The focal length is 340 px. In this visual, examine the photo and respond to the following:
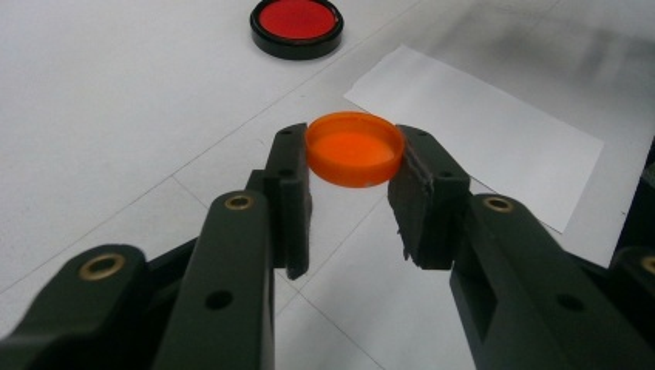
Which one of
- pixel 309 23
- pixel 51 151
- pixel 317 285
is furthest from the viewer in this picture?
pixel 309 23

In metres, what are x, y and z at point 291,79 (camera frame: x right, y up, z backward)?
(-0.025, 0.072, -0.227)

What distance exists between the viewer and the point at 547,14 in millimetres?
301

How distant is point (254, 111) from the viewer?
0.683 feet

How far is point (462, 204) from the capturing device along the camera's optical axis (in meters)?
0.08

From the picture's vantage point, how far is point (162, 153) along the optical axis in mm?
186

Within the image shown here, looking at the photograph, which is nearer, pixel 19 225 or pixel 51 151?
pixel 19 225

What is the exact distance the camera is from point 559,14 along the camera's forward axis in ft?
0.99

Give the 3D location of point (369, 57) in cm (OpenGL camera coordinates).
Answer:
(3.1, 9.4, -24.7)

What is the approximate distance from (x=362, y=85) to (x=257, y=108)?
0.07 meters

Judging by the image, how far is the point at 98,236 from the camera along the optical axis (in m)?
0.16

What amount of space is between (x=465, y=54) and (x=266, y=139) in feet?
0.56

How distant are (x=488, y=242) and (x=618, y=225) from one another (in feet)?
0.56

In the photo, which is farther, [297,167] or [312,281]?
[312,281]

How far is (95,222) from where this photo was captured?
6.29 inches

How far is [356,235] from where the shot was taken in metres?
0.17

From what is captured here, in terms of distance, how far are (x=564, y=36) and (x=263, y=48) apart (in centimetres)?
25.5

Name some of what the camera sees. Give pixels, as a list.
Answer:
- flat orange cap (356,142)
